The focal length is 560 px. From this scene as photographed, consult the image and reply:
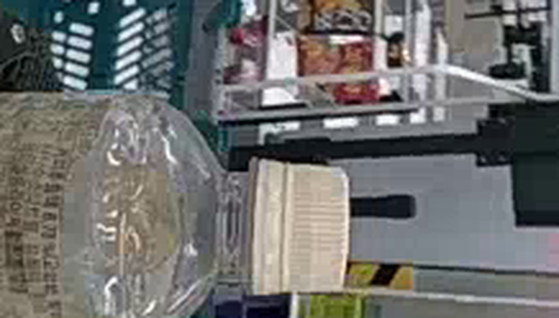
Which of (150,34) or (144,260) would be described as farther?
(150,34)

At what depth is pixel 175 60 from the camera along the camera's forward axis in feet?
1.573

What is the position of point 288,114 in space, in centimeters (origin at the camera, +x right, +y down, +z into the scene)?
(2.4, -12.6, 163.1)

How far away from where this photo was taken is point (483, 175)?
81.48 inches

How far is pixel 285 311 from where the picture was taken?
211.8cm

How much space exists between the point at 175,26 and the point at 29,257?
0.406 m

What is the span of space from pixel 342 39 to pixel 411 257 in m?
0.948

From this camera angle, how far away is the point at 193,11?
19.06 inches

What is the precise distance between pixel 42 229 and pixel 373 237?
84.92 inches

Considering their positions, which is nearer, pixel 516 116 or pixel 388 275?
pixel 516 116

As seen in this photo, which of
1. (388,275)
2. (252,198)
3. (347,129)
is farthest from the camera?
(347,129)

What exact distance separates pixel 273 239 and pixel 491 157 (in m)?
1.254

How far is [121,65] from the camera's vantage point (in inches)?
20.36

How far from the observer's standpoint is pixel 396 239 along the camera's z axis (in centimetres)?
216.0

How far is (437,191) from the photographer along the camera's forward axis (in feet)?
7.009

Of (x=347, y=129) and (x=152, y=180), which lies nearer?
(x=152, y=180)

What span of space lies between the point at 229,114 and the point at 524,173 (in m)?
0.862

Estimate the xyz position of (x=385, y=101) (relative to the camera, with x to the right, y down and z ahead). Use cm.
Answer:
(28.8, -15.4, 154.6)

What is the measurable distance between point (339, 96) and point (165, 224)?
1.441m

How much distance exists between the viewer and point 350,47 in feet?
5.083

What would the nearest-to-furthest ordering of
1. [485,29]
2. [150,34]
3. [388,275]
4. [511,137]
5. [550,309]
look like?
[150,34], [511,137], [550,309], [388,275], [485,29]

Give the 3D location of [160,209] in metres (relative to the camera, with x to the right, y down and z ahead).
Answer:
(-0.026, 0.011, 0.122)

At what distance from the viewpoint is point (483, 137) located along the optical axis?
4.225 ft
